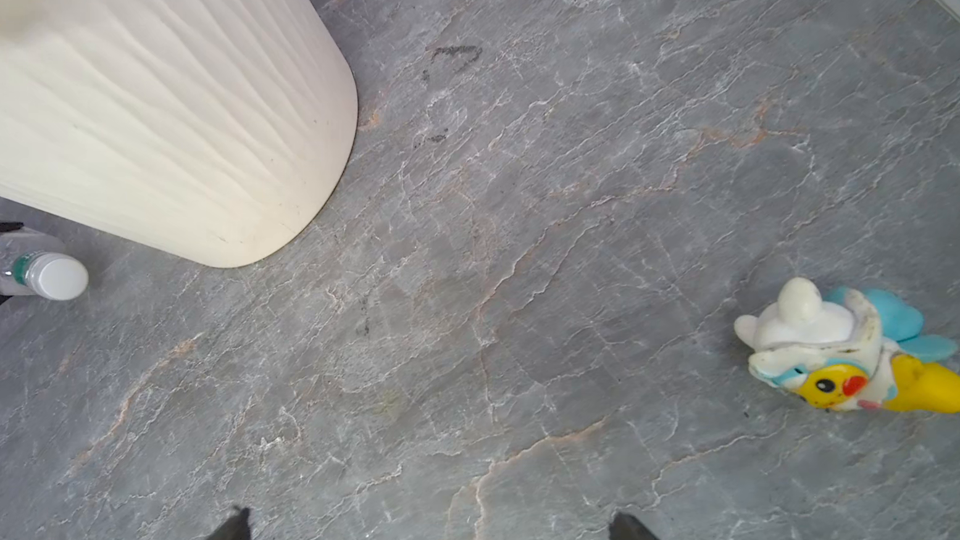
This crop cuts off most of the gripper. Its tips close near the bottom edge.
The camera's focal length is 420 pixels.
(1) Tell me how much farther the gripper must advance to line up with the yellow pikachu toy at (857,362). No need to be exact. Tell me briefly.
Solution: 67 millimeters ahead.
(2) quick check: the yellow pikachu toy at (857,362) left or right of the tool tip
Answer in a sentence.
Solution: I'd say right.
